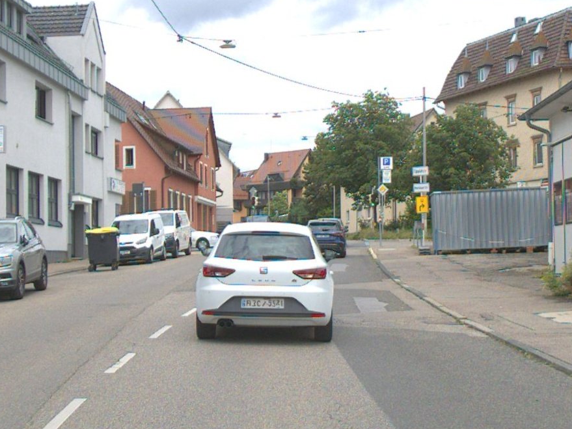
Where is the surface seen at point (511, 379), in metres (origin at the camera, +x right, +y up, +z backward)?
(2.24, -1.57, -10.45)

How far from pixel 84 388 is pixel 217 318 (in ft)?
10.1

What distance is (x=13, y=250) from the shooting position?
21.1 m

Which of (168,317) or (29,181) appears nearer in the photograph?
(168,317)

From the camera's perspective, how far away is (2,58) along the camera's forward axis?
3496 centimetres

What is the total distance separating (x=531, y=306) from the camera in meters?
17.5

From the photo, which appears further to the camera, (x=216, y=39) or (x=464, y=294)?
(x=216, y=39)

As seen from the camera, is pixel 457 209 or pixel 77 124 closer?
pixel 457 209

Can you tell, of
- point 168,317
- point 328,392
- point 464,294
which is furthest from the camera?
point 464,294

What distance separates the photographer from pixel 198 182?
73.5 metres

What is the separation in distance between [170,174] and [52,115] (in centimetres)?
2427

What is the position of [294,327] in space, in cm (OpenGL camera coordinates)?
(10, -129, -1248)

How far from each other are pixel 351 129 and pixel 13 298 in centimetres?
5947

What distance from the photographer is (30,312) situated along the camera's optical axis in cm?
1780

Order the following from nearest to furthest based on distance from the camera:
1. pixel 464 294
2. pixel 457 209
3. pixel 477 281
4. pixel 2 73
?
pixel 464 294, pixel 477 281, pixel 2 73, pixel 457 209

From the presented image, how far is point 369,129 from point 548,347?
217 feet

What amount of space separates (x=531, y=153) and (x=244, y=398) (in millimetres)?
71474

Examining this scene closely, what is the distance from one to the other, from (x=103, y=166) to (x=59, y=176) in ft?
23.4

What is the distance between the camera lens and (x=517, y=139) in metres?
79.4

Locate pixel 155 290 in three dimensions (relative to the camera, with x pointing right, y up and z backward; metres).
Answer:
(-2.82, -1.56, -22.66)

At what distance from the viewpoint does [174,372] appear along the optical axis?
34.5 feet

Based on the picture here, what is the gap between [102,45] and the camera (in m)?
48.7

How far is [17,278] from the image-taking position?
20864mm
